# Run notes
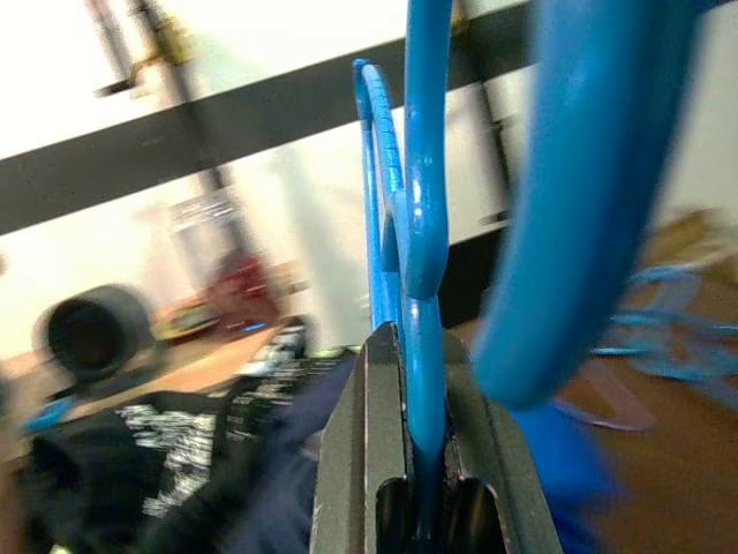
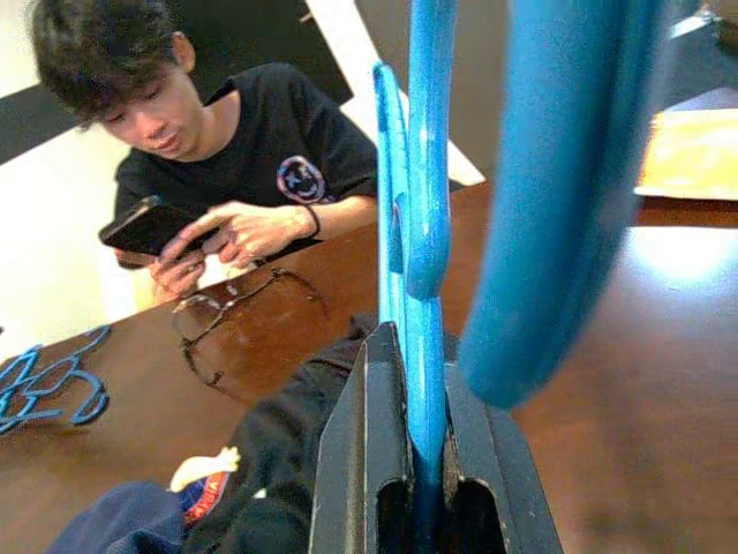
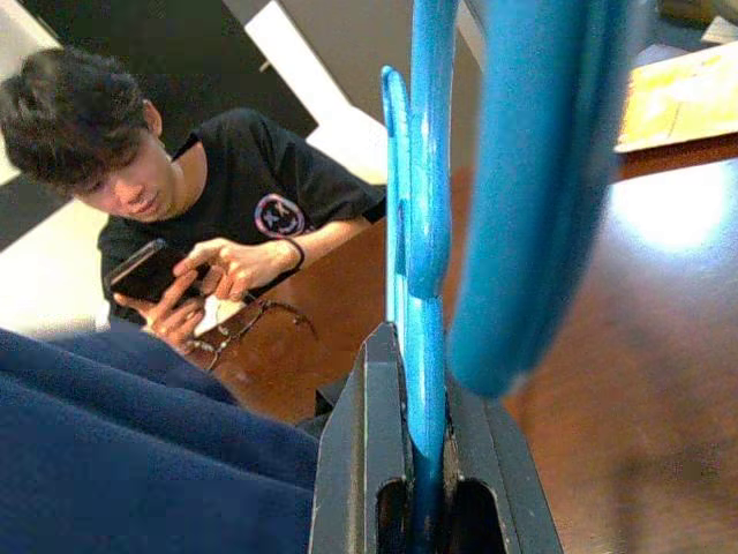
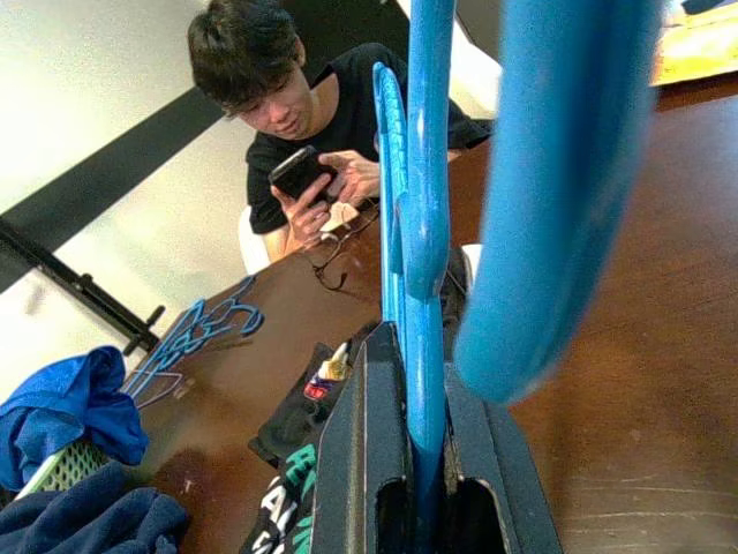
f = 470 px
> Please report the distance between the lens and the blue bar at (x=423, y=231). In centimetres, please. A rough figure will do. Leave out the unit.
7
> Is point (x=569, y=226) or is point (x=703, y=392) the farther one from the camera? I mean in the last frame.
point (x=703, y=392)
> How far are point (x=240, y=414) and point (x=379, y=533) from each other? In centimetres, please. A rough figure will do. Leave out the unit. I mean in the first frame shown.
27
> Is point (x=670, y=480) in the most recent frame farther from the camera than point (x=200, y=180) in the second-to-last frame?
no
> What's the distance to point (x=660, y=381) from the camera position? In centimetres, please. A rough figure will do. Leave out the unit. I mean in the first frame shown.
40
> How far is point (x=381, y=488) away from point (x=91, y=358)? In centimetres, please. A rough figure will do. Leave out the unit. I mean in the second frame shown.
69
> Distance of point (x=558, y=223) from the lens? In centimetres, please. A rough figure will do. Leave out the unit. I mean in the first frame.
6
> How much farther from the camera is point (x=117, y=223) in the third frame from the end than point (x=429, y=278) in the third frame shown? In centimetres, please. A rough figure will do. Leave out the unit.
41
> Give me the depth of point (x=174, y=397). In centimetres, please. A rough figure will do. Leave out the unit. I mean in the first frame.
38
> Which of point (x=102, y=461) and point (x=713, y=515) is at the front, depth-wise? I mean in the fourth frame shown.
point (x=713, y=515)
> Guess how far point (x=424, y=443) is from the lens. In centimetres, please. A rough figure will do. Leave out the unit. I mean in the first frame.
7
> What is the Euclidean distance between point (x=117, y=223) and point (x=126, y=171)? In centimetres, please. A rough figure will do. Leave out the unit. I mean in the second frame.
38
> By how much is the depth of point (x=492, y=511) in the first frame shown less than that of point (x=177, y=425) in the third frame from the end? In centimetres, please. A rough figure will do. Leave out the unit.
33
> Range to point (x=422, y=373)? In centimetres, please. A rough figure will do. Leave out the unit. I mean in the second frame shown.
7
